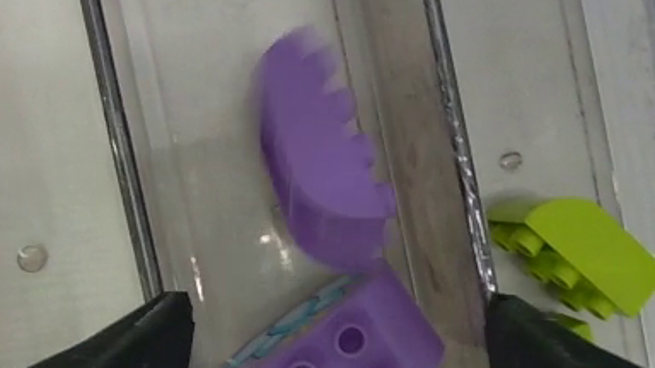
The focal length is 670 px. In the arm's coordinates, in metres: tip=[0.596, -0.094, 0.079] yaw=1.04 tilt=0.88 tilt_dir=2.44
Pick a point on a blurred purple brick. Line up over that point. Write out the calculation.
Blurred purple brick: pixel (324, 149)
Where the gripper would land: (295, 280)
Offset right in the image ≈ 0.004 m
Offset up in the image ≈ 0.039 m
Image right, in the arm's axes = (cos(yaw), sin(yaw)) = (cos(1.04), sin(1.04)) = (0.506, 0.862)
Image up, in the arm's axes = (-sin(yaw), cos(yaw)) = (-0.862, 0.506)
Move = offset right × image right + offset up × image up = 0.004 × (0.506, 0.862) + 0.039 × (-0.862, 0.506) = (-0.032, 0.023) m
Target = tip + move = (0.596, -0.094) + (-0.032, 0.023) = (0.564, -0.071) m
Length of the move = √((-0.032)² + 0.023²) = 0.039 m
Lined up to begin with (within 0.02 m)? 0.039 ≥ 0.02, so no
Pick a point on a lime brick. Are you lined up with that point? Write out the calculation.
Lime brick: pixel (577, 254)
Where the gripper would land: (295, 280)
Offset right in the image ≈ 0.080 m
Offset up in the image ≈ 0.008 m
Image right, in the arm's axes = (cos(yaw), sin(yaw)) = (cos(1.04), sin(1.04)) = (0.506, 0.862)
Image up, in the arm's axes = (-sin(yaw), cos(yaw)) = (-0.862, 0.506)
Move = offset right × image right + offset up × image up = 0.080 × (0.506, 0.862) + 0.008 × (-0.862, 0.506) = (0.034, 0.073) m
Target = tip + move = (0.596, -0.094) + (0.034, 0.073) = (0.630, -0.021) m
Length of the move = √(0.034² + 0.073²) = 0.081 m
Lined up (within 0.02 m)? 0.081 ≥ 0.02, so no
